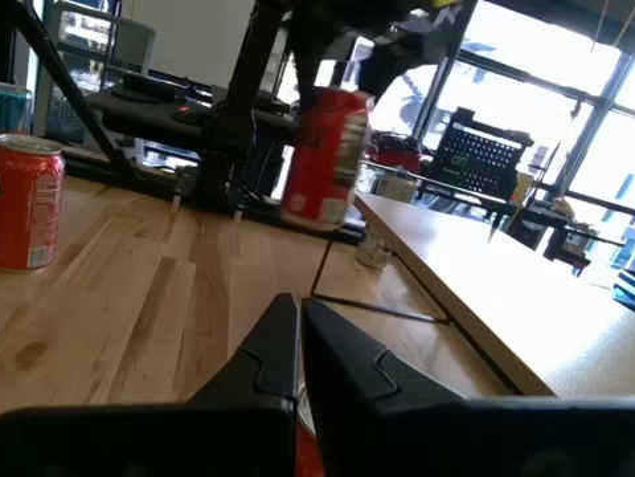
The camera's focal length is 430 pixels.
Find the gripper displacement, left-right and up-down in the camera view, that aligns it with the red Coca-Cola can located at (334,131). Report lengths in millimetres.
right by 45, up by 12
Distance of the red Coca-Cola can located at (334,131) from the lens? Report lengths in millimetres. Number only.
371
